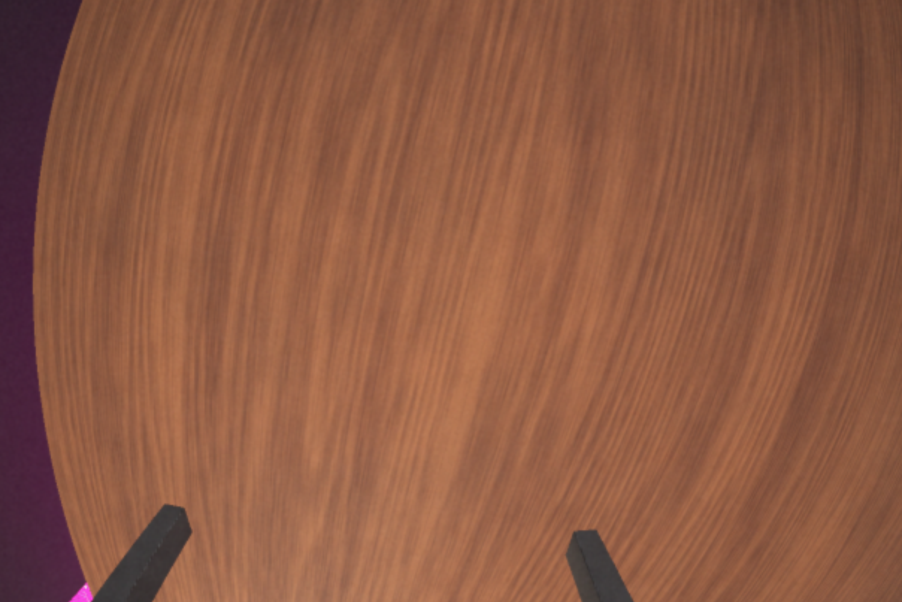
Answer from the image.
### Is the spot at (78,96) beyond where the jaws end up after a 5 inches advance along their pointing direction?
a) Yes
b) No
b)

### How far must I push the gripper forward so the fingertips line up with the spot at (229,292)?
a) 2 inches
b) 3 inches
a)

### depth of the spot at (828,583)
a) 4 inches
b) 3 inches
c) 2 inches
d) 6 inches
d)

